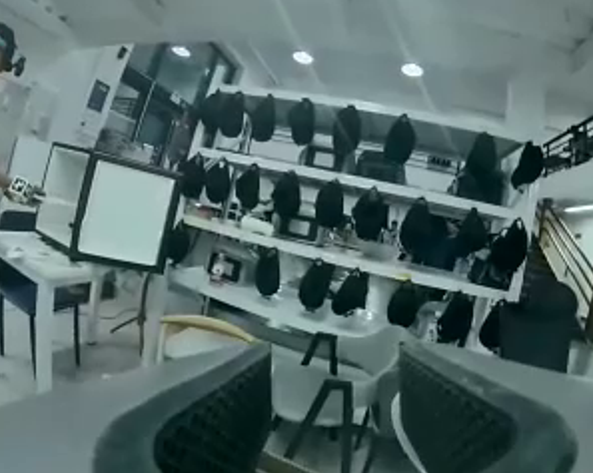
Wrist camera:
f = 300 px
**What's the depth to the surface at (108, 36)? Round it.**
2.8 metres

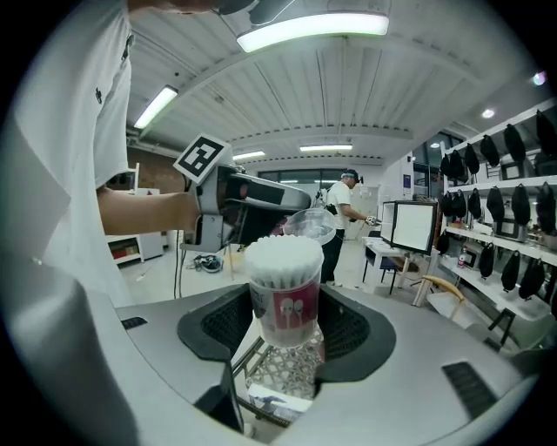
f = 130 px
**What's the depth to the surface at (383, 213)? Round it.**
1.4 metres

